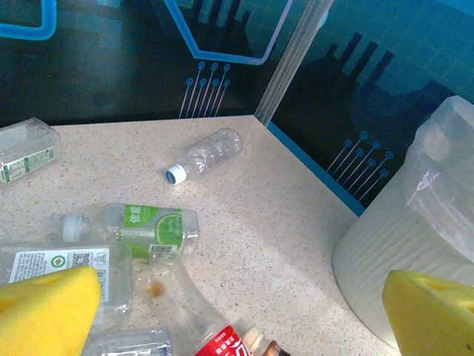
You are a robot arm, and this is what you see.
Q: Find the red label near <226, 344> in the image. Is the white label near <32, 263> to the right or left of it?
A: left
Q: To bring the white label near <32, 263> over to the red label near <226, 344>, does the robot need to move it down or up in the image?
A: down
